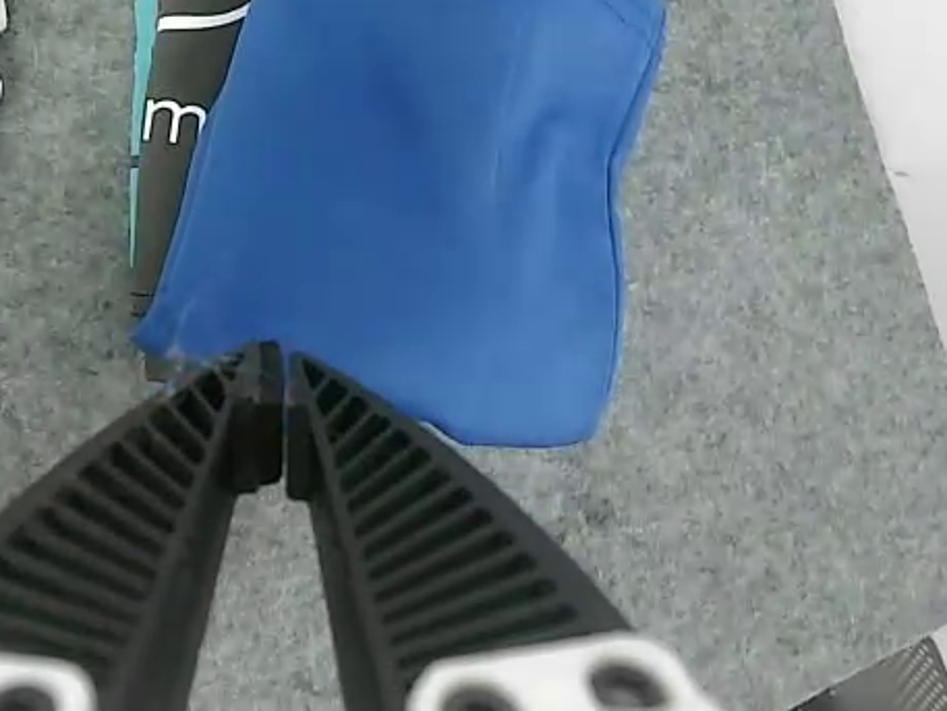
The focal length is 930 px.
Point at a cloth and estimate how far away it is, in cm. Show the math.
Location: (400, 218)
Opposite edges: (229, 79), (612, 201)
Apparent size = √((612 − 229)² + (201 − 79)²) = 402 px
Actual size ≈ 12.9 cm
Distance from the camera = focal length × actual size / apparent size = 930 × 12.9 / 402 = 29.8 cm
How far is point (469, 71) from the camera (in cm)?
28.5
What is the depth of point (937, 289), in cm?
42.6
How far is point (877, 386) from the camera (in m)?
0.415
